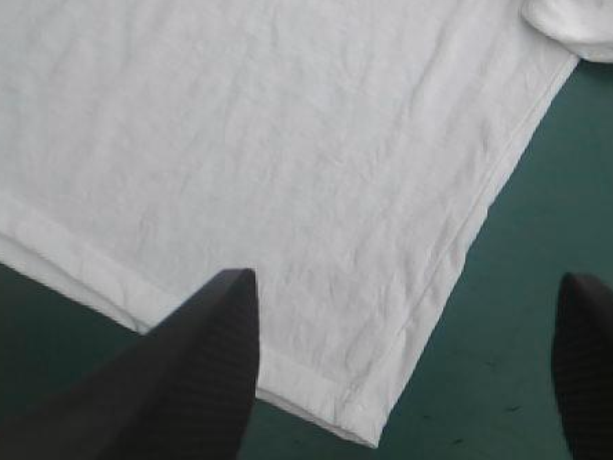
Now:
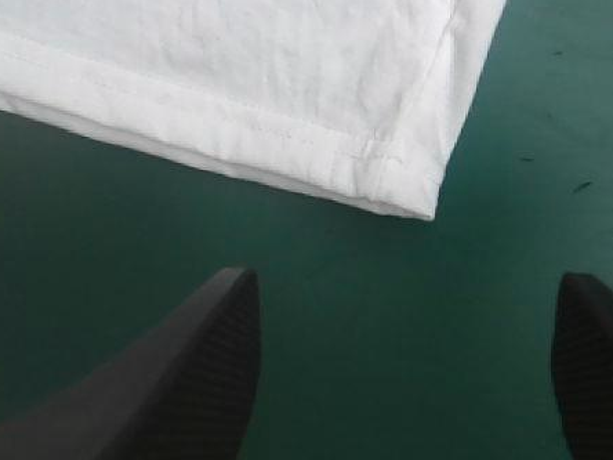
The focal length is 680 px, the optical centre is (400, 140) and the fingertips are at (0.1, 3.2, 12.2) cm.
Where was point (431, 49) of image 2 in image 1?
[393, 338]
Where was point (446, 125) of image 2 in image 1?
[394, 388]
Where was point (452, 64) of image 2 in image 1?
[403, 349]
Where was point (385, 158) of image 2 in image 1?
[354, 403]
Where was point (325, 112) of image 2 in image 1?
[323, 366]
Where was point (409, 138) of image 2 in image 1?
[371, 393]
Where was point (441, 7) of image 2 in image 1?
[402, 313]
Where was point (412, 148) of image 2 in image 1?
[372, 399]
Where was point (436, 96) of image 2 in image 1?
[392, 368]
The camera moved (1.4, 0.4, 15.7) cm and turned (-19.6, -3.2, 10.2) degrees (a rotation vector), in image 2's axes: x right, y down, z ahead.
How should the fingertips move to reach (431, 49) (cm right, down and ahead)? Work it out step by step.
In image 1: (393, 338)
Lens distortion: small
Without the rotation = (393, 338) rotated by (19.6, 3.2, -10.2) degrees = (444, 96)
Disparity in y = 96 - 49 = 47 px
Pixels from centre = 96 - 140 = -44 px
Depth = (focal length * move down - pixels from centre * move ahead) / disparity = (680 * 0.4 - (-44) * 15.7) / 47 = (272 - (-690.8)) / 47 = 962.8 / 47 = 20.5 cm
Right of the camera = (x - centre x) * depth / focal length = (431 - 400) * 20.5 / 680 = 0.9 cm
Down from the camera = (y - centre y) * depth / focal length = (49 - 140) * 20.5 / 680 = -2.7 cm
From the fingertips = (right, down, depth) - fingertips = (0.9, -2.7, 20.5) - (0.1, 3.2, 12.2) = (0.8, -5.9, 8.3) cm
Is that point where the fingertips would close? no
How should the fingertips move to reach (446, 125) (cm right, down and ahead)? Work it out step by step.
In image 1: (394, 388)
Lens distortion: small, but the parallax is too slight for a reliable depth
Depth by eye ≈ 20.1 cm
Right of the camera = (x - centre x) * depth / focal length = (446 - 400) * 20.1 / 680 = 1.4 cm
Down from the camera = (y - centre y) * depth / focal length = (125 - 140) * 20.1 / 680 = -0.4 cm
From the fingertips = (right, down, depth) - fingertips = (1.4, -0.4, 20.1) - (0.1, 3.2, 12.2) = (1.3, -3.6, 7.9) cm
Is that point where the fingertips would close? no
